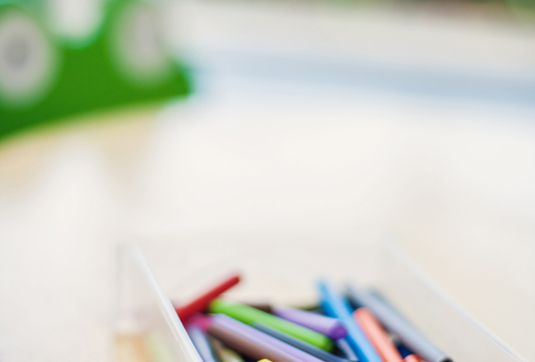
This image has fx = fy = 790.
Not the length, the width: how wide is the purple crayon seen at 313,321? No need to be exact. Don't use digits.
One centimetre.
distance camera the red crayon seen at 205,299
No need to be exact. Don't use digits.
Fifty centimetres.
